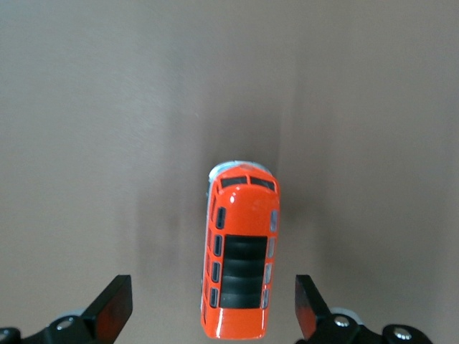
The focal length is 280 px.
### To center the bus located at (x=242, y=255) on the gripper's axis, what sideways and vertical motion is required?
You'd go 1.6 cm right and 1.6 cm up.

